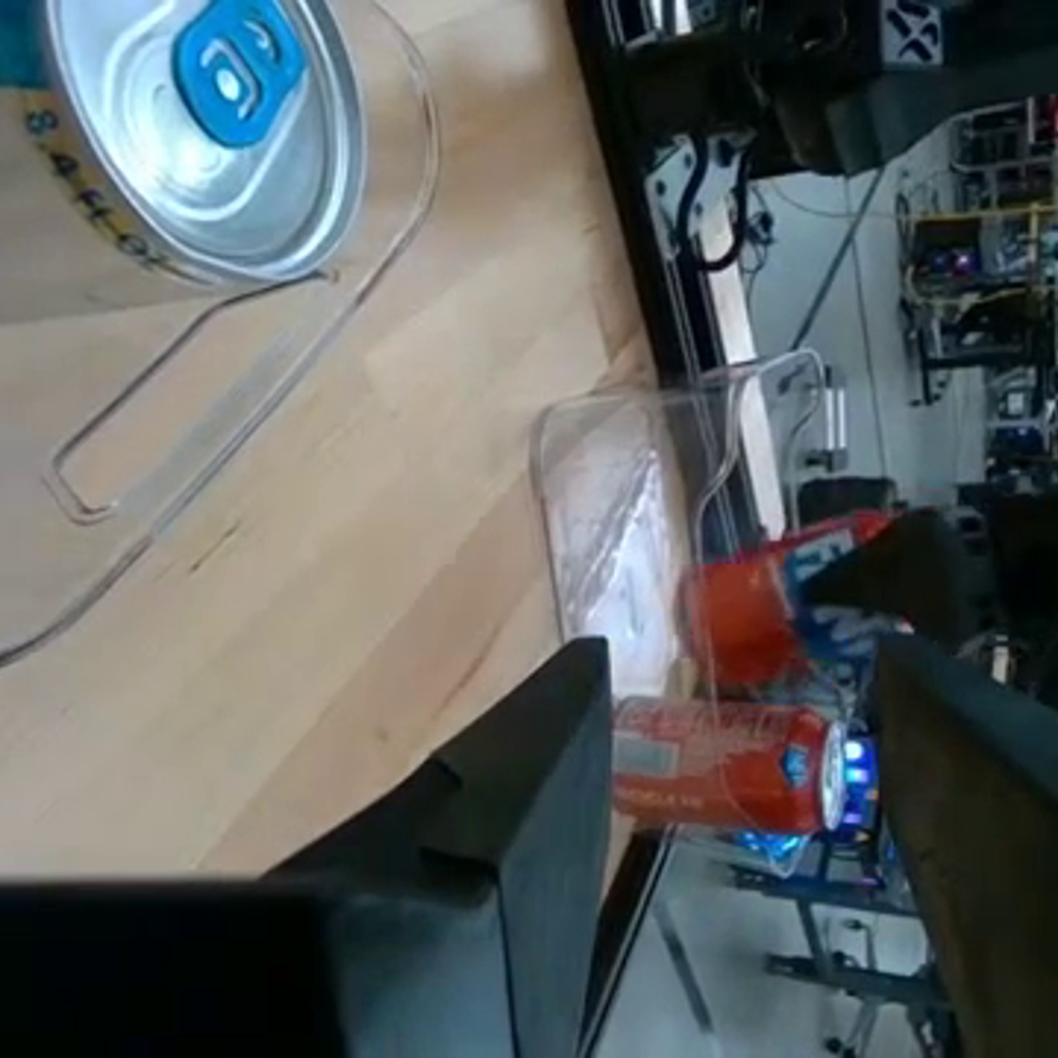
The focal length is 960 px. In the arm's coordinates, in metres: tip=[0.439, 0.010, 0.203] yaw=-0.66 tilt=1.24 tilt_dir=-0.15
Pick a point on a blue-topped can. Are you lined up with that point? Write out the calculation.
Blue-topped can: at (174, 148)
Where the gripper would land, going straight down: left of the image
Offset right in the image ≈ -0.019 m, ignoring height (the point only appears right of the landing spot because of the viewpoint)
Offset up in the image ≈ 0.070 m
Image right, in the arm's axes = (cos(yaw), sin(yaw)) = (cos(-0.66), sin(-0.66)) = (0.790, -0.613)
Image up, in the arm's axes = (-sin(yaw), cos(yaw)) = (0.613, 0.790)
Move = offset right × image right + offset up × image up = -0.019 × (0.790, -0.613) + 0.070 × (0.613, 0.790) = (0.028, 0.067) m
Target = tip + move = (0.439, 0.010) + (0.028, 0.067) = (0.467, 0.077) m
Distance to move = √(0.028² + 0.067²) = 0.073 m
Lined up (within 0.02 m)? 0.073 ≥ 0.02, so no
